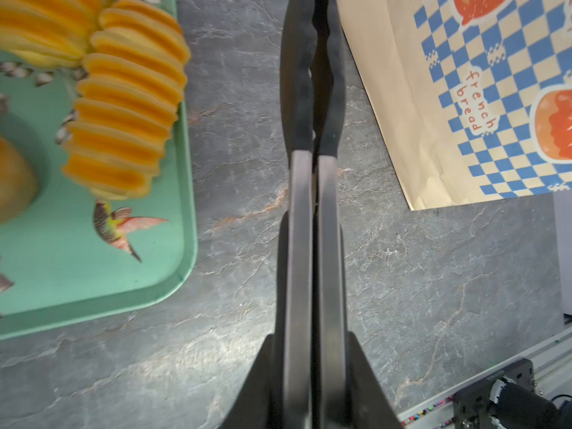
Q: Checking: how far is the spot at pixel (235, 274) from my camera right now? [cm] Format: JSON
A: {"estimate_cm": 25.0}
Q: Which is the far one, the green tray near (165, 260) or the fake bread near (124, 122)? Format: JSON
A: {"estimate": "green tray"}
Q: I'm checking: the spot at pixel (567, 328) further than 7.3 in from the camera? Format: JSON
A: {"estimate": true}
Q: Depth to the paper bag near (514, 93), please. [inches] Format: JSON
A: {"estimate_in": 6.6}
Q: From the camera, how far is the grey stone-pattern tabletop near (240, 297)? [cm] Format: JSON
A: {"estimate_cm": 25.1}
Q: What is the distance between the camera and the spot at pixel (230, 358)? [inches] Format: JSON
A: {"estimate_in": 9.7}
